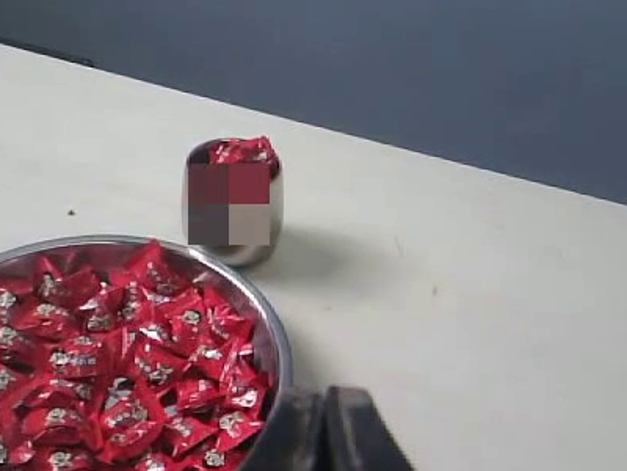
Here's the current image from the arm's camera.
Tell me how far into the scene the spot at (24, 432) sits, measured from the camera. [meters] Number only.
0.419

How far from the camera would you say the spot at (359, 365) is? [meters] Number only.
0.505

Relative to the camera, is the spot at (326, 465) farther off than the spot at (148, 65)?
No.

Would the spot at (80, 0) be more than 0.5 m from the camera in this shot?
Yes.

